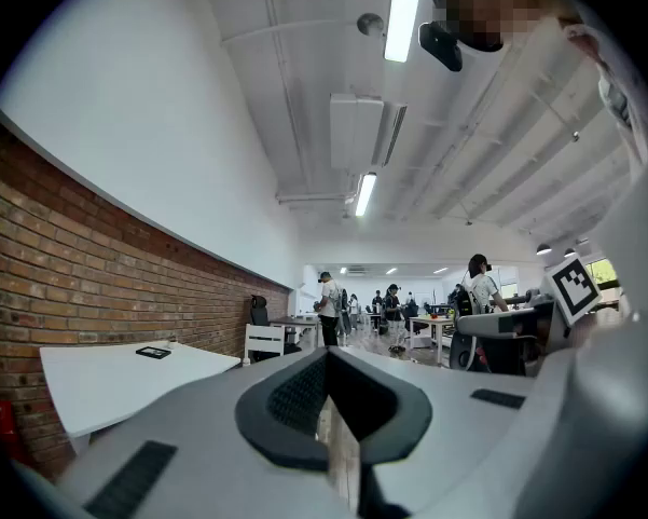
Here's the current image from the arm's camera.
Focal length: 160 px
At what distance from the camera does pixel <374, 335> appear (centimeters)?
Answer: Somewhere near 476.6 cm.
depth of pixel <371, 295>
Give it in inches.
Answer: About 201.8 in.
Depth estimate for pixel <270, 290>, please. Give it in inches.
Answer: 105.6 in or so.
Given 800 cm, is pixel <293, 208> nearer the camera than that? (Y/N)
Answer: Y
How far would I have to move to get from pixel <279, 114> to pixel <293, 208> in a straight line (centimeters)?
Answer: My estimate is 204.5 cm.
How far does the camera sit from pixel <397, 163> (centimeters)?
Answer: Pixel <397, 163> sits about 242.2 cm away.
